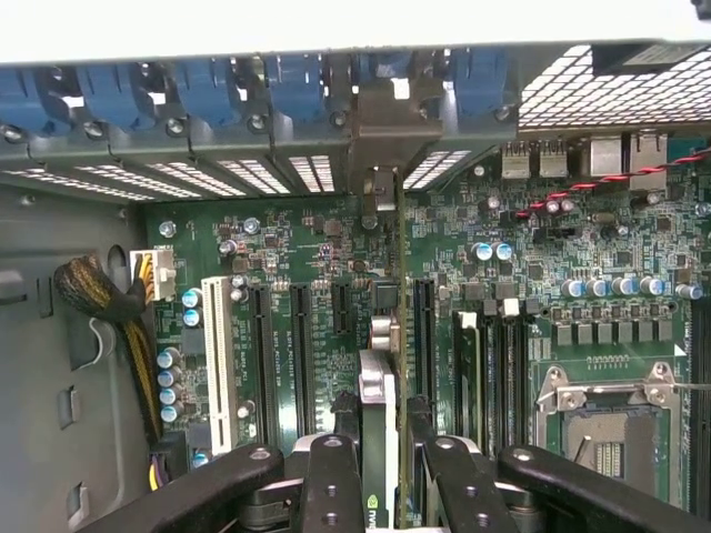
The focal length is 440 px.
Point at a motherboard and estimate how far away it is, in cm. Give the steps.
Pixel: (551, 297)
Edge pixels: (172, 301), (691, 337)
Apparent span = sqrt((691 - 172)**2 + (337 - 301)**2) = 520 px
True span ~ 26.7 cm
Distance = focal length * true span / apparent span = 440 * 26.7 / 520 = 22.6 cm
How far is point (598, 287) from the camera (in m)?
0.214
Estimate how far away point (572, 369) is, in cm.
22.4
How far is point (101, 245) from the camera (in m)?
0.188
